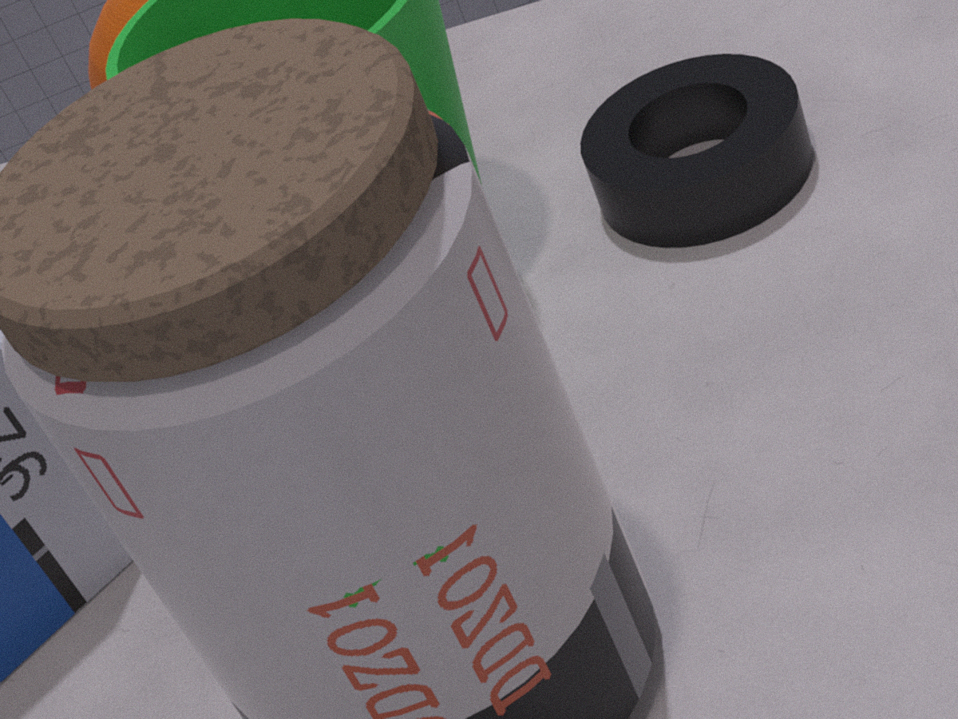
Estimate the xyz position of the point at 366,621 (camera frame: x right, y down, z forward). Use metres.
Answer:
(-0.019, 0.044, 0.288)

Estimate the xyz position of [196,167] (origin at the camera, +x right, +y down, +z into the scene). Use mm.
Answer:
(-44, -30, 272)

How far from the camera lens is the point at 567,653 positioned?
31.4cm

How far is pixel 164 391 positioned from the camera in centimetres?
25.9

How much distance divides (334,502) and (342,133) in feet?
0.19

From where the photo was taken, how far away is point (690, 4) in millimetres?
531

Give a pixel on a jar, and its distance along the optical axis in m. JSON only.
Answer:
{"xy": [315, 388], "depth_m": 0.258}

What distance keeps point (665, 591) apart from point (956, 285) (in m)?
0.10

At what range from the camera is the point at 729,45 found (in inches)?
19.97

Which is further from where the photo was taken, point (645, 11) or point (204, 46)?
point (645, 11)

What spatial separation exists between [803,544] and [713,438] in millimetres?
40

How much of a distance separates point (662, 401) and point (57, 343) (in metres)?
0.18

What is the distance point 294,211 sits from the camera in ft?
0.83

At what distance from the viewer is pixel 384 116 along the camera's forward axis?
10.40 inches

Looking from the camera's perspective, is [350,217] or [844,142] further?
[844,142]

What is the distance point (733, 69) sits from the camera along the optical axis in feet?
1.52

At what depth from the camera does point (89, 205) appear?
0.899ft

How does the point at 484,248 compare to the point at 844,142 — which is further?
the point at 844,142
